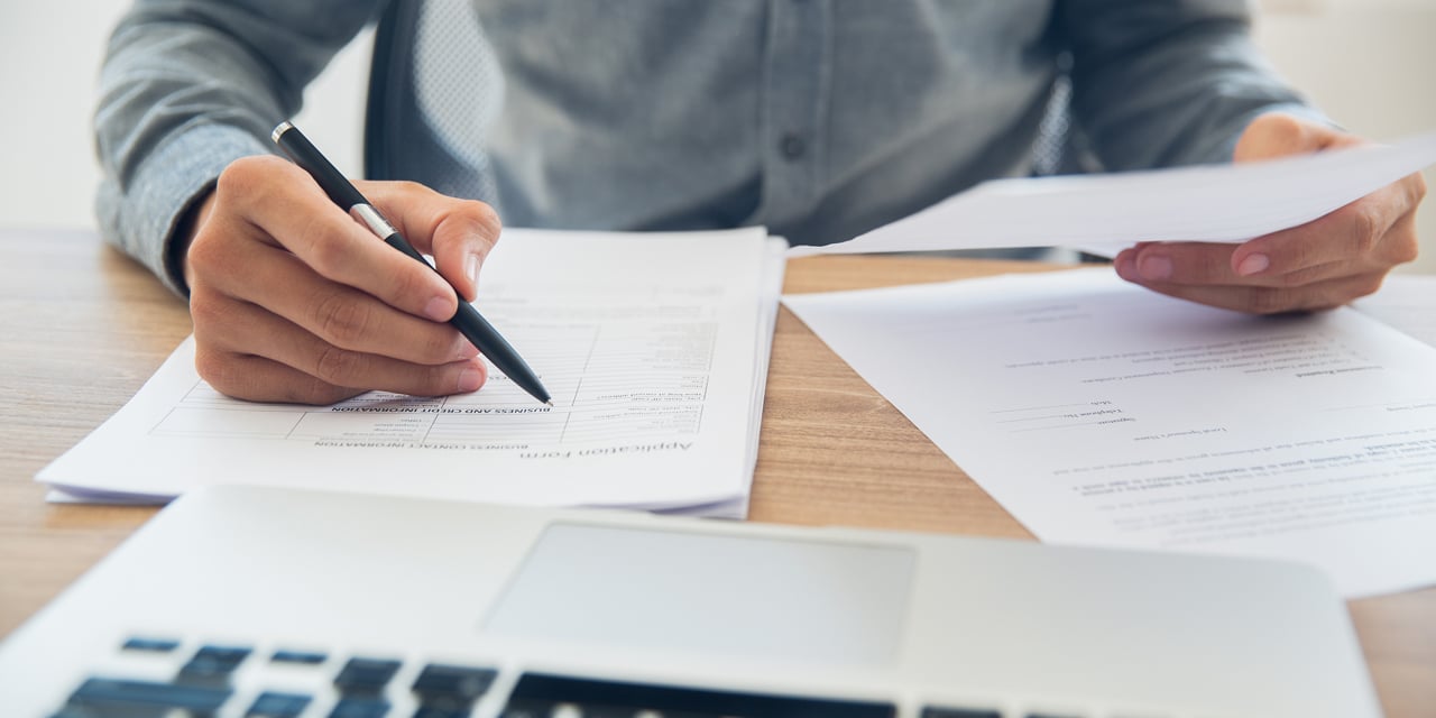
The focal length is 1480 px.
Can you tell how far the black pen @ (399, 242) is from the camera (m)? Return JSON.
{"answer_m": 0.462}
